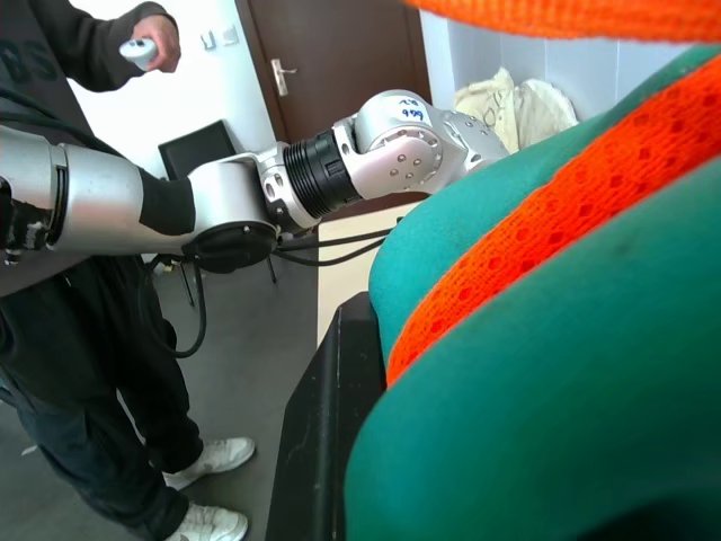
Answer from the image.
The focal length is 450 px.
Which one is closer up, the spot at pixel x=304, y=158 or the person at x=68, y=339?
Answer:
The spot at pixel x=304, y=158
Of the two, the spot at pixel x=45, y=441 and the spot at pixel x=113, y=204, which one is farther back?
Answer:
The spot at pixel x=45, y=441
Give the depth of the spot at pixel x=159, y=189 relative to the camera.
Answer:
0.294 m
How far is the person at x=68, y=339 from the spot at pixel x=113, y=204?
Answer:
0.637 m
depth of the spot at pixel x=58, y=333 relative to the spot at pixel x=145, y=212, how much more
Answer:
0.476 m
Can you tell how far the spot at pixel x=398, y=180 is from the camera?
Answer:
0.318 m
